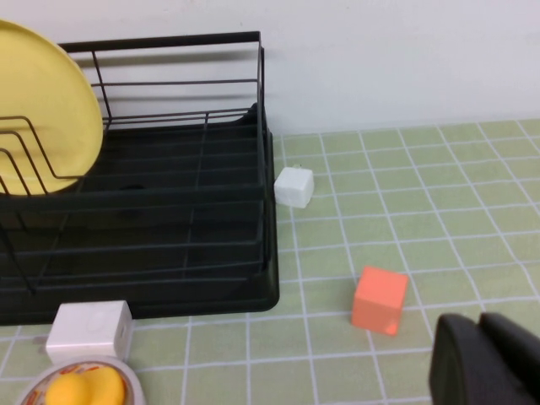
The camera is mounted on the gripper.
length estimate for the orange cube at <380, 295>: 1.9 in
the orange cube at <380, 295> width across: 1.4 in
the plate at <45, 89> distance from viewpoint: 19.9 in
nearest pick (the orange cube at <380, 295>, the white cube at <293, 186>): the orange cube
Euclidean the orange cube at <380, 295>–the plate at <45, 89>: 14.7 in
